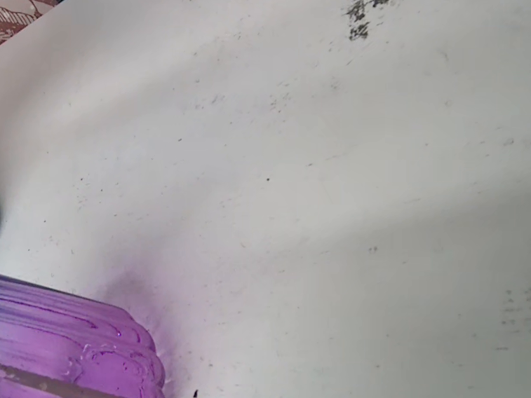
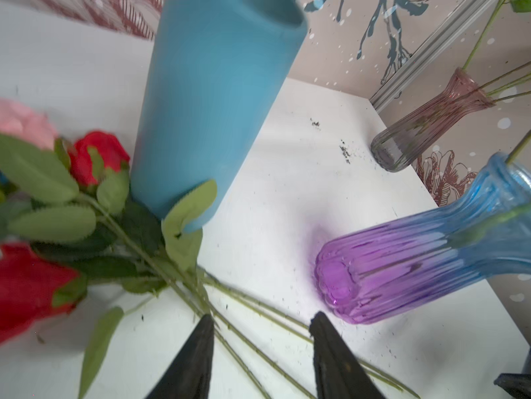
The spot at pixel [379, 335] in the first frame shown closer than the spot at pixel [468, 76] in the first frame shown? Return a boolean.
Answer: true
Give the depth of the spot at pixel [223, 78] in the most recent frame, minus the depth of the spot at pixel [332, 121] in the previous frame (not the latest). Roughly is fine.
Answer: -19 centimetres
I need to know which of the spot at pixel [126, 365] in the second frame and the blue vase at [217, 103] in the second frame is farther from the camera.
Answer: the spot at pixel [126, 365] in the second frame
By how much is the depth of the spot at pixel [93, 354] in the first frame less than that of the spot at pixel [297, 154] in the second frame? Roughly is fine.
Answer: 22 centimetres
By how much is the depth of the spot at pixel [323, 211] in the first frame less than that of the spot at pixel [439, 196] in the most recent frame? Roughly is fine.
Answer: 38 centimetres
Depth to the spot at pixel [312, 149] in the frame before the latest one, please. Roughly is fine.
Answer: approximately 30 centimetres
